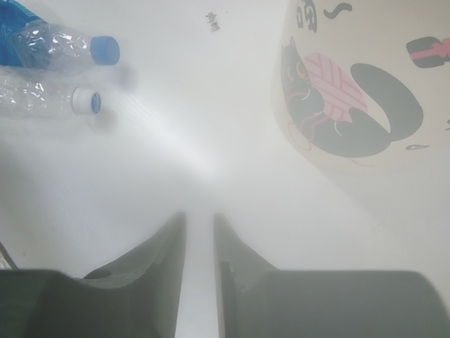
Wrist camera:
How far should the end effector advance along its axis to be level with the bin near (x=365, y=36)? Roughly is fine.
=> About 8 centimeters.
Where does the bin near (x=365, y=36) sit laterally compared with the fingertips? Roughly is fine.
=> Best guess: 9 centimeters right.
